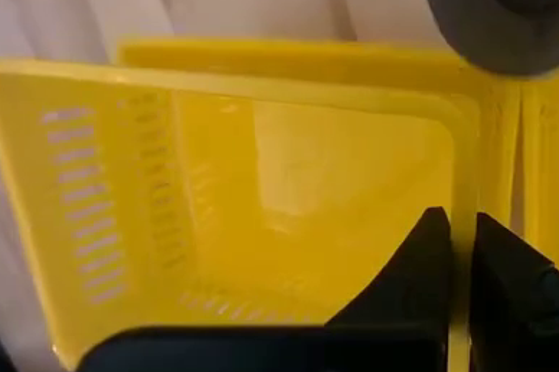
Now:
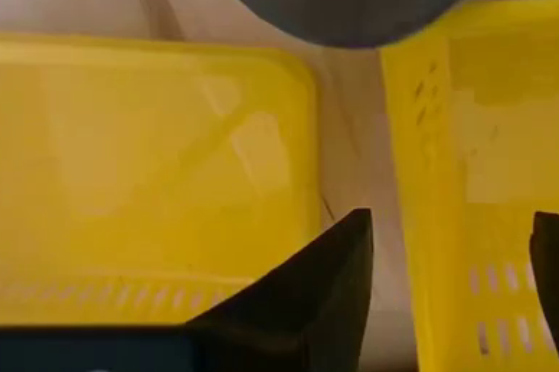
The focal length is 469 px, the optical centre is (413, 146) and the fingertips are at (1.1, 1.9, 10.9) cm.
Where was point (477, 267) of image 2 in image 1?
out of view
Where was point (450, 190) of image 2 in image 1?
[554, 196]
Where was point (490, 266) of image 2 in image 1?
out of view
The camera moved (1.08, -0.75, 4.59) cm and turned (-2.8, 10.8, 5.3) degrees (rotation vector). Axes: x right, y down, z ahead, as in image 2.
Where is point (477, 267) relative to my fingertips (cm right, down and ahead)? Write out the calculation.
Same point in image 1: out of view, so can't triangulate
Depth: about 17.6 cm
Right of the camera = (x - centre x) * depth / focal length = (477 - 413) * 17.6 / 469 = 2.4 cm
Down from the camera = (y - centre y) * depth / focal length = (267 - 146) * 17.6 / 469 = 4.5 cm
From the fingertips = (right, down, depth) - fingertips = (2.4, 4.5, 17.6) - (1.1, 1.9, 10.9) = (1.3, 2.6, 6.7) cm
Between the fingers? no
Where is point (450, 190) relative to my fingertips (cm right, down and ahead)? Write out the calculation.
Same point in image 1: (554, 196)
Lens distortion: small
Corrected for the turn = (554, 196) rotated by (2.8, -10.8, -5.3) degrees = (464, 163)
Parallax in y = 163 - 190 = -27 px
Pixels from centre = 163 - 146 = 17 px
Depth = (focal length * move down - pixels from centre * move ahead) / parallax = (469 * (-0.75) - 17 * 4.59) / (-27) = (-351.75 - 78.03) / (-27) = -429.78 / (-27) = 15.9 cm
Right of the camera = (x - centre x) * depth / focal length = (450 - 413) * 15.9 / 469 = 1.3 cm
Down from the camera = (y - centre y) * depth / focal length = (190 - 146) * 15.9 / 469 = 1.5 cm
From the fingertips = (right, down, depth) - fingertips = (1.3, 1.5, 15.9) - (1.1, 1.9, 10.9) = (0.2, -0.4, 5.0) cm
Between the fingers? no
